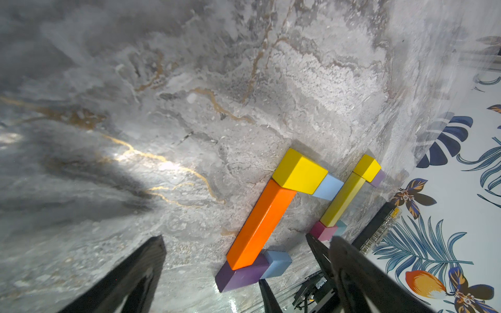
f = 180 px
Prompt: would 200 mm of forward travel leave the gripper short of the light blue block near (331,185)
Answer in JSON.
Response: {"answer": false}

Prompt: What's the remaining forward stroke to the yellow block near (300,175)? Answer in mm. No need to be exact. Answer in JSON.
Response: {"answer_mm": 64}

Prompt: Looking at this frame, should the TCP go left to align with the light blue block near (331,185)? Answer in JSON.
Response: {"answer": false}

